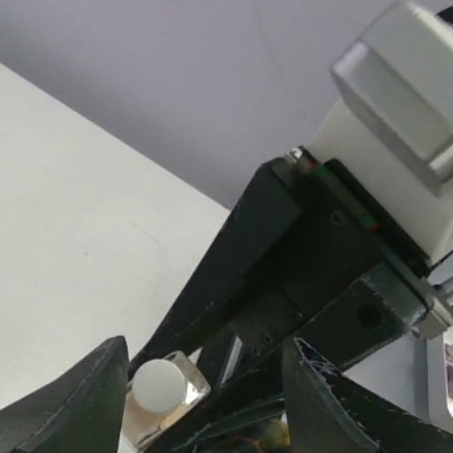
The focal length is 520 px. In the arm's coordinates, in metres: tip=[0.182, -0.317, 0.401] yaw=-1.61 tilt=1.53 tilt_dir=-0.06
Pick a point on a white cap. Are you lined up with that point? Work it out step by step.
White cap: pixel (158, 385)
Where the gripper would land if lowered straight down: (153, 394)
Gap right in the image: about 0.002 m
Gap up in the image: about 0.003 m
Image right, in the arm's axes = (cos(yaw), sin(yaw)) = (cos(-1.61), sin(-1.61)) = (-0.039, -0.999)
Image up, in the arm's axes = (-sin(yaw), cos(yaw)) = (0.999, -0.039)
Move = gap right * image right + gap up * image up = 0.002 * (-0.039, -0.999) + 0.003 * (0.999, -0.039) = (0.003, -0.002) m
Goal = tip + move = (0.182, -0.317) + (0.003, -0.002) = (0.185, -0.319) m
Distance to move = sqrt(0.003^2 + (-0.002)^2) = 0.004 m
Lined up (within 0.02 m)? 0.004 < 0.02, so yes
